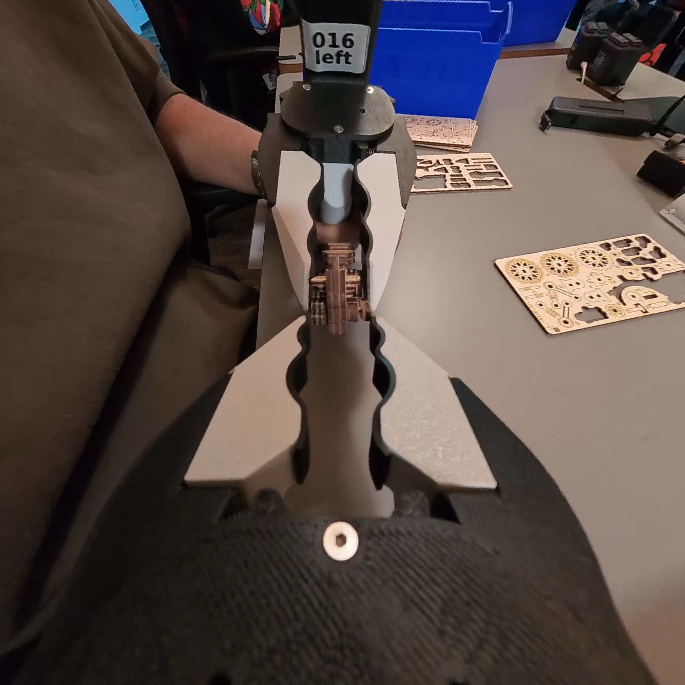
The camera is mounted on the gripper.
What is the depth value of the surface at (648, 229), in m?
0.302 metres
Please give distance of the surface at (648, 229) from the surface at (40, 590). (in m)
0.522 metres
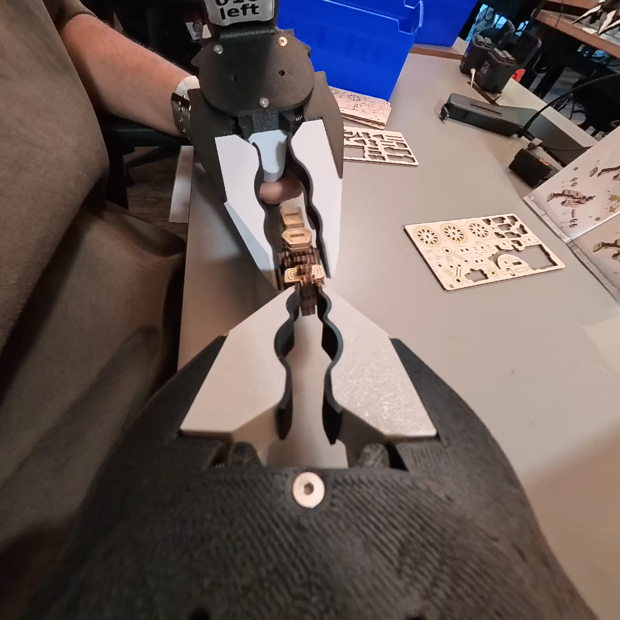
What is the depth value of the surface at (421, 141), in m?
0.413 metres
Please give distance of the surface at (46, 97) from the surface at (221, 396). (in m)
0.200 metres
